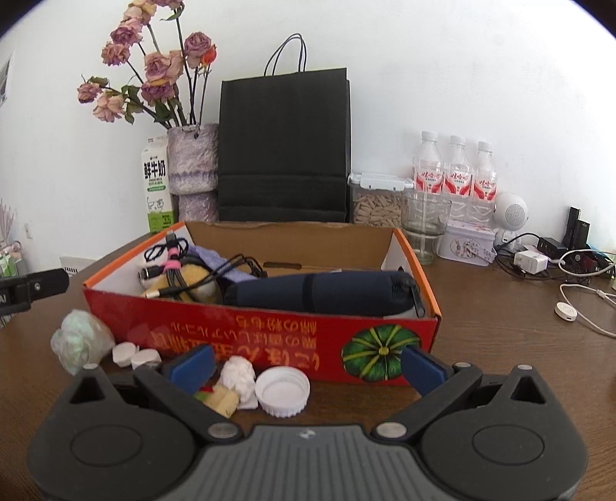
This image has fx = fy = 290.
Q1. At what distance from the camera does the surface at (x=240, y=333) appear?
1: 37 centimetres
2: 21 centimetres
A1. 2

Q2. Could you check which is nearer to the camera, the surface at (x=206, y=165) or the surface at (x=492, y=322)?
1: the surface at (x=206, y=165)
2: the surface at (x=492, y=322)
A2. 2

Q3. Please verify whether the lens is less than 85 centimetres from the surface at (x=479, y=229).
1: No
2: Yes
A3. 2

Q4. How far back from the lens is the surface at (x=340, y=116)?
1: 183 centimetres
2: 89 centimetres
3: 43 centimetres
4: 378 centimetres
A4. 3

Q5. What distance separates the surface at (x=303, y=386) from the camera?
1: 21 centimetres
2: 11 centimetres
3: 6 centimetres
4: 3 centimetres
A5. 1

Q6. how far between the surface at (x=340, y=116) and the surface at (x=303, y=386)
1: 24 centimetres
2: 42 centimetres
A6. 2

